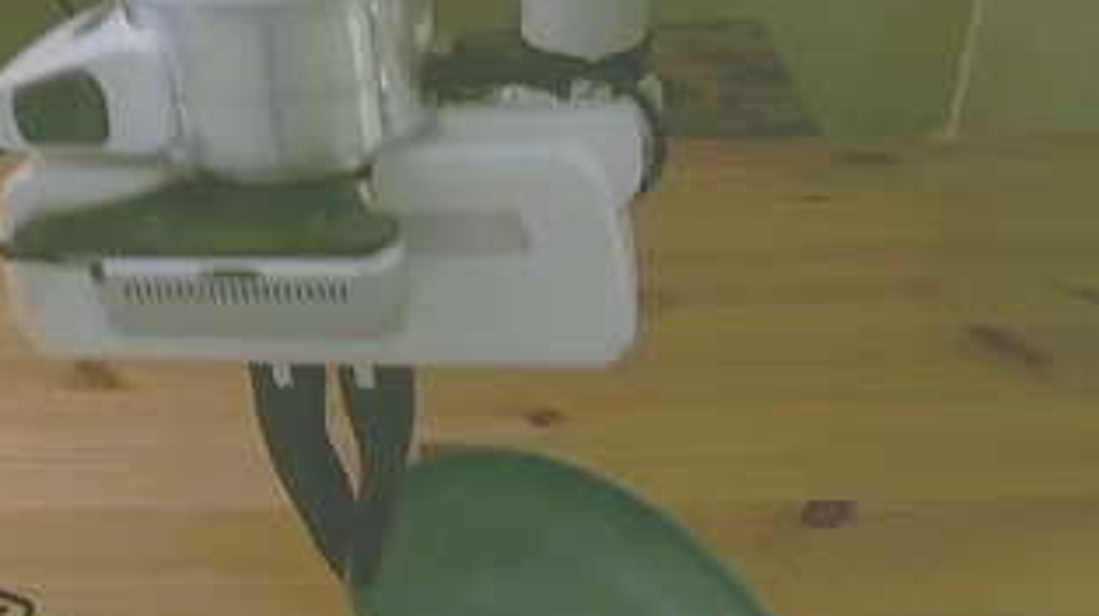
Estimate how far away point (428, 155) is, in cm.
37.8
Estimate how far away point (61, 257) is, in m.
0.421
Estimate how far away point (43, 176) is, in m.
0.400
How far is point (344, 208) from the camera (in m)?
0.395
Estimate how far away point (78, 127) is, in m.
0.380
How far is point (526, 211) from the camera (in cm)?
38.0
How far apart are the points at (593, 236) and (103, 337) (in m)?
0.160
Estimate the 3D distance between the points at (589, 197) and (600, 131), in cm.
2.0
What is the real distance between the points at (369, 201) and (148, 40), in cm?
7.9
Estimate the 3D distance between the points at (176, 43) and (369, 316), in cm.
10.4
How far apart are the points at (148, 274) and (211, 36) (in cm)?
9.7
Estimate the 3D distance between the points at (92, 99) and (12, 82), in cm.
2.5
